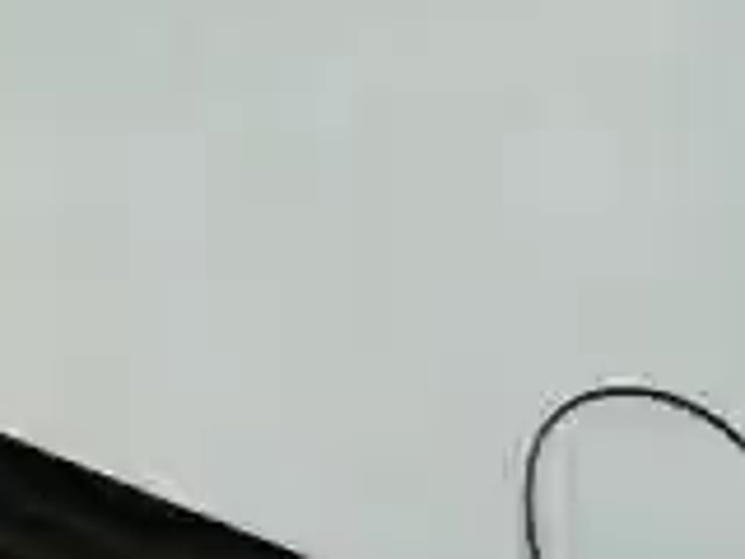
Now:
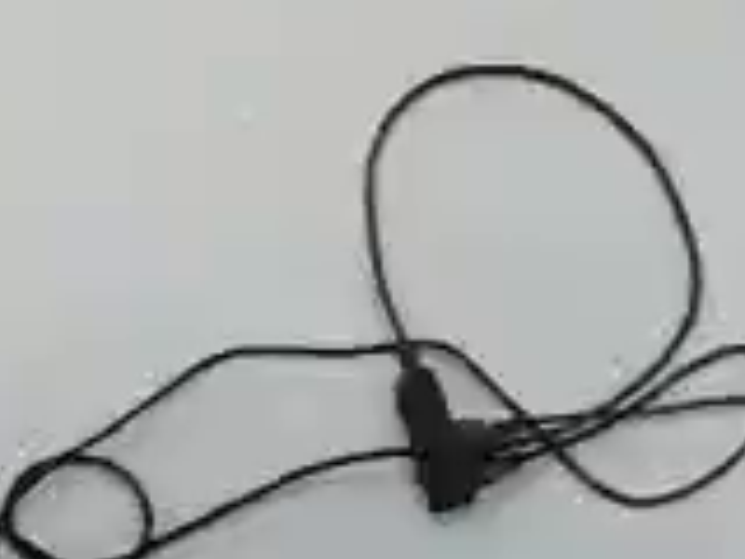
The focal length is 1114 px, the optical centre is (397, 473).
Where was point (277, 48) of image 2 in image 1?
[469, 358]
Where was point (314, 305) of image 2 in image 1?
[475, 553]
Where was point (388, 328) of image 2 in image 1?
out of view
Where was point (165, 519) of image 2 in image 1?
out of view
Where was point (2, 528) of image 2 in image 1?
out of view
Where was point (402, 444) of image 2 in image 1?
out of view
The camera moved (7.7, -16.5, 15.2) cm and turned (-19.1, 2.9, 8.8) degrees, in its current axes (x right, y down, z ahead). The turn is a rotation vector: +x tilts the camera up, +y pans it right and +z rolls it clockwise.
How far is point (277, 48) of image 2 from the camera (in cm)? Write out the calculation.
In image 1: (469, 358)
Lens distortion: small
With the camera's turn undone = (469, 358) rotated by (19.1, -2.9, -8.8) degrees = (366, -51)
Shift in y = -51 − 48 = -99 px
Pixels from centre = -51 − 473 = -524 px
Depth = (focal length × move down − pixels from centre × move ahead) / shift = (1114 × (-16.5) − (-524) × 15.2) / (-99) = (-18381 − (-7964.8)) / (-99) = -10416.2 / (-99) = 105.2 cm
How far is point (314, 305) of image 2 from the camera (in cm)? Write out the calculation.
In image 1: (475, 553)
Lens distortion: small
With the camera's turn undone = (475, 553) rotated by (19.1, -2.9, -8.8) degrees = (402, 167)
Shift in y = 167 − 305 = -138 px
Pixels from centre = 167 − 473 = -306 px
Depth = (focal length × move down − pixels from centre × move ahead) / shift = (1114 × (-16.5) − (-306) × 15.2) / (-138) = (-18381 − (-4651.2)) / (-138) = -13729.8 / (-138) = 99.5 cm
